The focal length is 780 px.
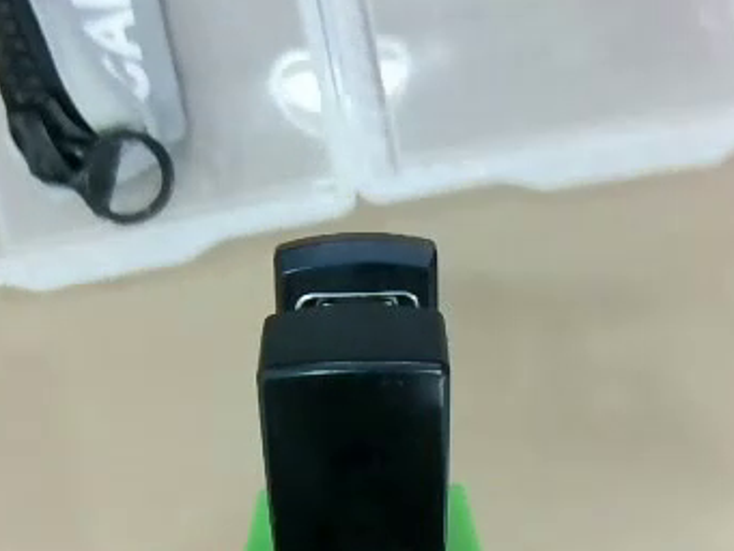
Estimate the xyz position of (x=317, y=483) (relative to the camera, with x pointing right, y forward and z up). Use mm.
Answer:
(-7, 106, -29)

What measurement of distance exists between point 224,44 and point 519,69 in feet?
0.469

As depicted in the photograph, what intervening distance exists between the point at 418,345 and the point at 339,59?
0.219 meters

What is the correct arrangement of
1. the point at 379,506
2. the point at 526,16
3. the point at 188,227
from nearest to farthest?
the point at 379,506
the point at 188,227
the point at 526,16

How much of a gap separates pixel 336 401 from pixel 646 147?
0.744 feet

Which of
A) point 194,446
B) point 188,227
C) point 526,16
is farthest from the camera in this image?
point 194,446

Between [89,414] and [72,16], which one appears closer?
[72,16]

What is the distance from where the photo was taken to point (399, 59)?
1.190 ft

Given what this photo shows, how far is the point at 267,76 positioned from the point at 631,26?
7.00 inches

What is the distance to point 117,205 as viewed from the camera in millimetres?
322

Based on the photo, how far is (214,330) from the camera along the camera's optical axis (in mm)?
389

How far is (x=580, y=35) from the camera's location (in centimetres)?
35.4

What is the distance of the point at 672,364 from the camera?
370 mm

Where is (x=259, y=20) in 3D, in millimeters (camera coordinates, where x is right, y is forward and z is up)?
(-52, 367, 125)

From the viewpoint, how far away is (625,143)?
0.291 meters

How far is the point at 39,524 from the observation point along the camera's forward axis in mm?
412

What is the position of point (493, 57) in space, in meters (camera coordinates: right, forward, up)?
(0.060, 0.359, 0.104)

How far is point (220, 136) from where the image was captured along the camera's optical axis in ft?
1.229

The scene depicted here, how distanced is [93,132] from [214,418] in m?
0.163

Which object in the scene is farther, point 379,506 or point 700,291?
point 700,291

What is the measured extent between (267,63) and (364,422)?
0.972ft

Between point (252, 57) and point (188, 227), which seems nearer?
point (188, 227)

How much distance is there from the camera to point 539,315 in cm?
37.3
